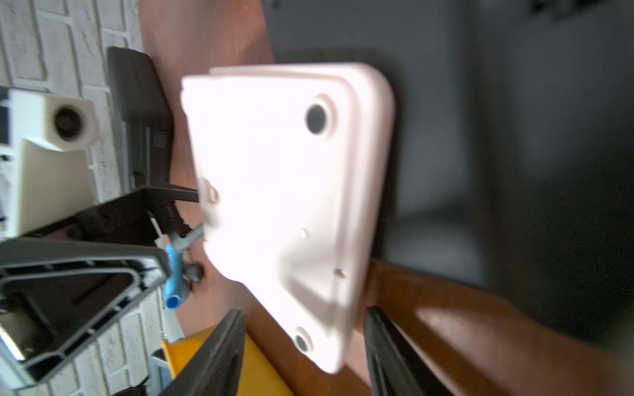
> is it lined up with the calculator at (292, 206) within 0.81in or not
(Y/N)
N.
